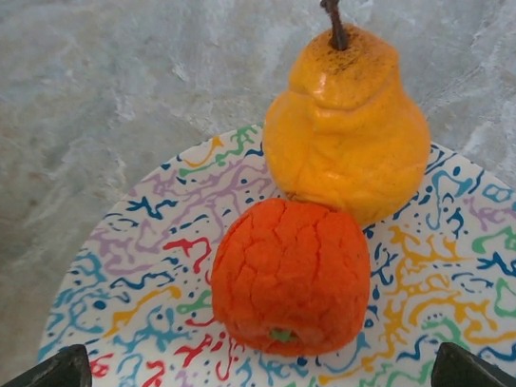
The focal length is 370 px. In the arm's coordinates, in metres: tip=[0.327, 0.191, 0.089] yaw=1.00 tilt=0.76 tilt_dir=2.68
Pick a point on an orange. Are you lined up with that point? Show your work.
Orange: pixel (291, 276)
Spot straight below the gripper: (274, 358)
Offset right in the image ≈ 0.008 m
Offset up in the image ≈ 0.025 m
Image right, in the arm's axes = (cos(yaw), sin(yaw)) = (cos(1.00), sin(1.00)) = (0.540, 0.841)
Image up, in the arm's axes = (-sin(yaw), cos(yaw)) = (-0.841, 0.540)
Move = offset right × image right + offset up × image up = 0.008 × (0.540, 0.841) + 0.025 × (-0.841, 0.540) = (-0.017, 0.020) m
Target = tip + move = (0.327, 0.191) + (-0.017, 0.020) = (0.310, 0.211) m
Length of the move = √((-0.017)² + 0.020²) = 0.026 m
Lined up (within 0.02 m)? 0.026 ≥ 0.02, so no
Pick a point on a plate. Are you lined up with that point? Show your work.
Plate: pixel (138, 315)
Spot straight below the gripper: (274, 358)
Offset right in the image ≈ -0.068 m
Offset up in the image ≈ 0.018 m
Image right, in the arm's axes = (cos(yaw), sin(yaw)) = (cos(1.00), sin(1.00)) = (0.540, 0.841)
Image up, in the arm's axes = (-sin(yaw), cos(yaw)) = (-0.841, 0.540)
Move = offset right × image right + offset up × image up = -0.068 × (0.540, 0.841) + 0.018 × (-0.841, 0.540) = (-0.052, -0.047) m
Target = tip + move = (0.327, 0.191) + (-0.052, -0.047) = (0.275, 0.144) m
Length of the move = √((-0.052)² + (-0.047)²) = 0.070 m
Lined up (within 0.02 m)? 0.070 ≥ 0.02, so no
